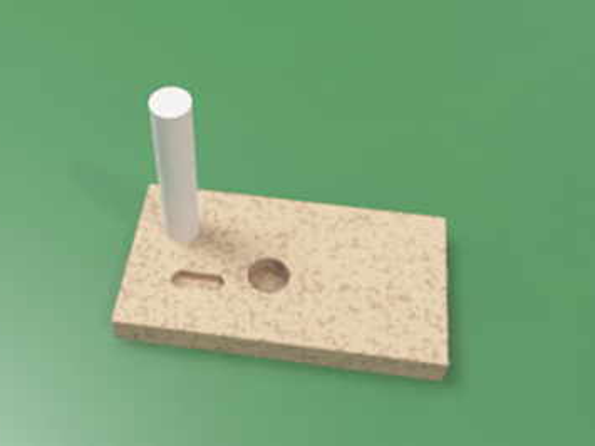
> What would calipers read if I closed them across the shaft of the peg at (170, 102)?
0.013 m
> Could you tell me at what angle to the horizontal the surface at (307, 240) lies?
0 deg
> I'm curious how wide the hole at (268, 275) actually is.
0.016 m
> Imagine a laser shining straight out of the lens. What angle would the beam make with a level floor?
54 deg
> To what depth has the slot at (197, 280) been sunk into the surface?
0.005 m
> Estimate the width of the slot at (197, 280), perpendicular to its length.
0.007 m
